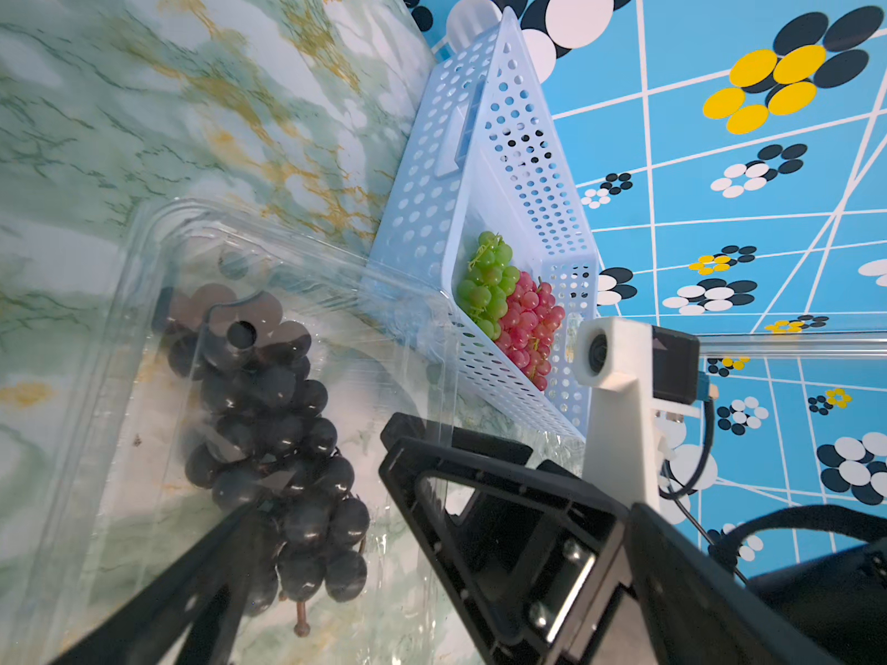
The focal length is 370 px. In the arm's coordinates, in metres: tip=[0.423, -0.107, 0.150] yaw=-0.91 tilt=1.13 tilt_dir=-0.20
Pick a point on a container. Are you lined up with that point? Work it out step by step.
Container: pixel (131, 513)
Where the gripper would land if it went straight down: (191, 465)
Error right in the picture: about -0.015 m
Error up in the picture: about -0.016 m
Picture right, in the arm's axes = (cos(yaw), sin(yaw)) = (cos(-0.91), sin(-0.91)) = (0.614, -0.790)
Picture up, in the arm's axes = (-sin(yaw), cos(yaw)) = (0.790, 0.614)
Move = error right * picture right + error up * picture up = -0.015 * (0.614, -0.790) + (-0.016) * (0.790, 0.614) = (-0.022, 0.002) m
Goal = tip + move = (0.423, -0.107) + (-0.022, 0.002) = (0.401, -0.105) m
Distance to move = sqrt((-0.022)^2 + 0.002^2) = 0.022 m
Lined up (within 0.02 m)? 0.022 >= 0.02, so no
